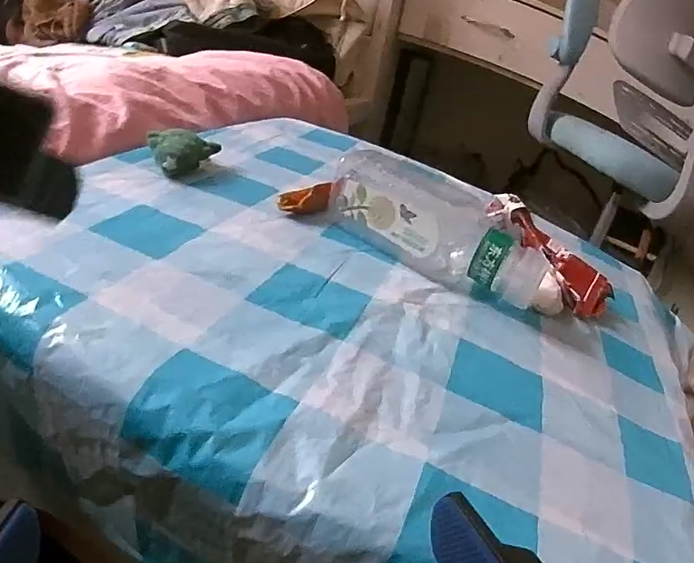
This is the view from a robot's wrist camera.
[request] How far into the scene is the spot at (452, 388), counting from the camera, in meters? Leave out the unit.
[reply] 0.231
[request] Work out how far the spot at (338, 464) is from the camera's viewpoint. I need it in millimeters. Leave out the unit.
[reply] 168
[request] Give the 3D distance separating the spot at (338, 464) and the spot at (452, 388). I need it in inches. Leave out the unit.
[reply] 3.3
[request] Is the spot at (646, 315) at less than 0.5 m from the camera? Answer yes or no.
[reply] yes
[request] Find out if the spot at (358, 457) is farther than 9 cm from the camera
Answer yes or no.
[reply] yes
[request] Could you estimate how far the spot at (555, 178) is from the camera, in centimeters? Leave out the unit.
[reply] 146.6
